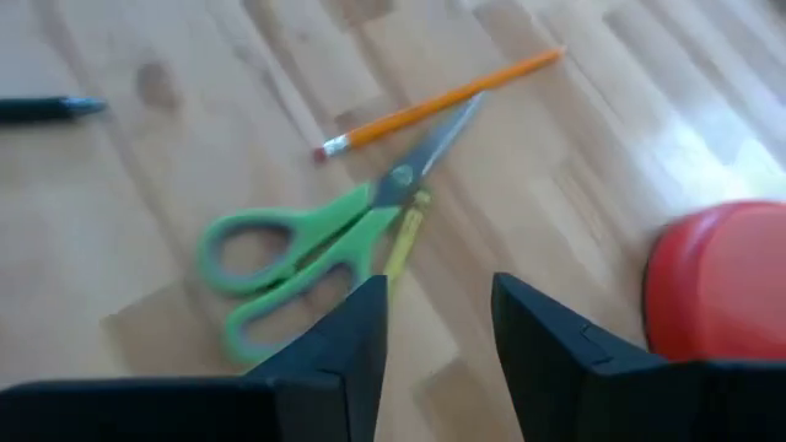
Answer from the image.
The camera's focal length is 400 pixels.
For the fingertips to be even with the orange pencil at (x=361, y=135), the arm must advance 0.13 m.
Relative to where the gripper currently aims, the black pen at (x=47, y=108) lies 0.18 m left and 0.04 m up.
Moving straight along its axis, the tool tip reaches the level of the black pen at (x=47, y=108) after 0.10 m.
In the wrist camera view, aligning the jaws with the orange pencil at (x=361, y=135) takes a move of 0.03 m left and 0.02 m up.
